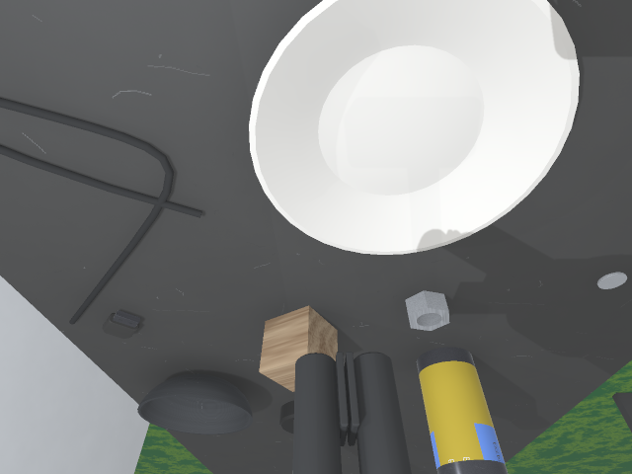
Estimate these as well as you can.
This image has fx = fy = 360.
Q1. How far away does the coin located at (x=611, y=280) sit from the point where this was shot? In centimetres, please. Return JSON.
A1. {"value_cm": 28.6}

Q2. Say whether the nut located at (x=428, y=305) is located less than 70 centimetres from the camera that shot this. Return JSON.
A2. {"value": true}

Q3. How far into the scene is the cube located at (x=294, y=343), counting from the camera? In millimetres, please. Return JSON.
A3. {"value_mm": 301}

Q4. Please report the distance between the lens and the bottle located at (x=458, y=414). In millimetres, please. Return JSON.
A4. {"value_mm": 324}

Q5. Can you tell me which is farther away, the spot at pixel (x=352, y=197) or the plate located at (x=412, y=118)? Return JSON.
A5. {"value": "spot at pixel (x=352, y=197)"}

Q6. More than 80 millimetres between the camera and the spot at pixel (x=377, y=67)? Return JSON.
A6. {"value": true}

